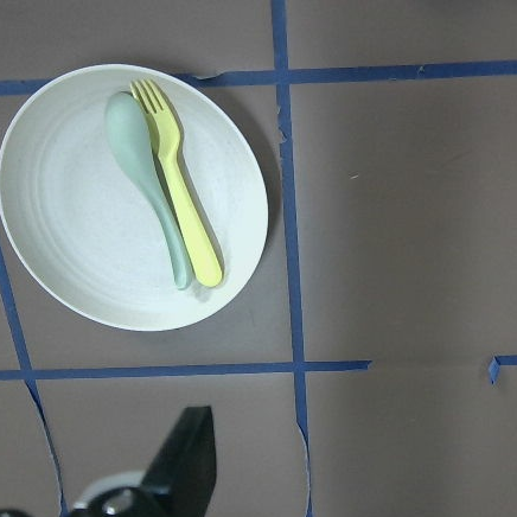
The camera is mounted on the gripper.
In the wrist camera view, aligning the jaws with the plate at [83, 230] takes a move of 22 centimeters to the left and 2 centimeters up.
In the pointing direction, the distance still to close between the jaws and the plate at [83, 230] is 29 centimeters.
